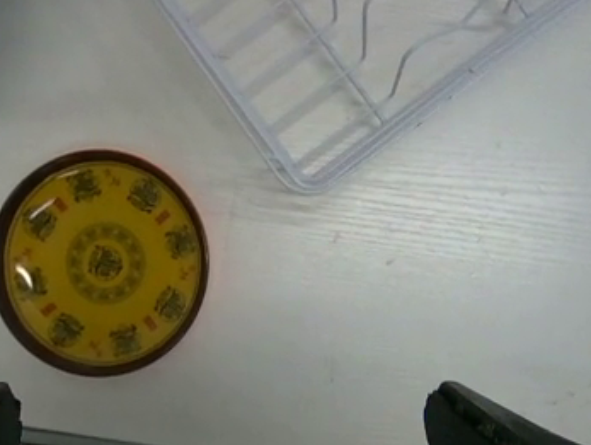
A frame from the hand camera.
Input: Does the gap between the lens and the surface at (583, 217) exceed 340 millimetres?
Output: yes
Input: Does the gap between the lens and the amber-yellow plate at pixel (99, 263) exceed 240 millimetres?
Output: yes
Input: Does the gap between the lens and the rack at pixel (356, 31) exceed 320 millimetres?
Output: yes
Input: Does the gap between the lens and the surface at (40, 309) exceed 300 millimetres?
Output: yes
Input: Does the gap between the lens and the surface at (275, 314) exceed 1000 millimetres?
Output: no
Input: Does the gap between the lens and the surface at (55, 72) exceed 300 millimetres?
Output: yes
